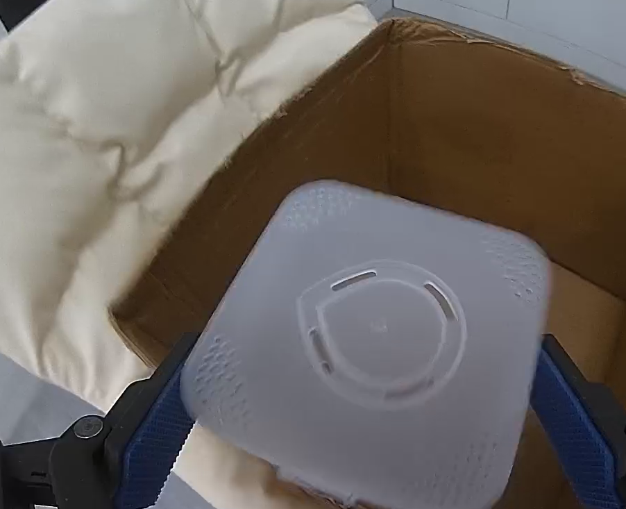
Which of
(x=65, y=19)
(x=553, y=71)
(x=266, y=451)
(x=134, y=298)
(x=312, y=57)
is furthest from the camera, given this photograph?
(x=312, y=57)

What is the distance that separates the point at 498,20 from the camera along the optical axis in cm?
111.3

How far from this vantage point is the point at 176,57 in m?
0.35

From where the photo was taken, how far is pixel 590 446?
67mm

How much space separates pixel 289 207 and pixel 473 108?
243 millimetres

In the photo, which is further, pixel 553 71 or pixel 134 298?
pixel 553 71

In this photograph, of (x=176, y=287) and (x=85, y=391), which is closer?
(x=176, y=287)

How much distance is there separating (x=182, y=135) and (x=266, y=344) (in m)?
0.33

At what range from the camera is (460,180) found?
14.63 inches

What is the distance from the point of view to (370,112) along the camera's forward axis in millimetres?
325

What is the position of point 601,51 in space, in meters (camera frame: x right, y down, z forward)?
(0.840, -0.597, 0.942)

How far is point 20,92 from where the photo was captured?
258mm

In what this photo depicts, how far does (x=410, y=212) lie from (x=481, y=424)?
0.06 m

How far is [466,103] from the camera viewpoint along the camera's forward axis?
296 mm

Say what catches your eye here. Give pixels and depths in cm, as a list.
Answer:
- cream padded chair (92, 116): 30.6 cm
- translucent white square container (370, 345): 9.4 cm

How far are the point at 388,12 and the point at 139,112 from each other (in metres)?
1.29

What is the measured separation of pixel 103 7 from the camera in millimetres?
287

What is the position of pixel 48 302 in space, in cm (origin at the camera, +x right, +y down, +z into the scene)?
(-19.7, 3.8, 27.2)
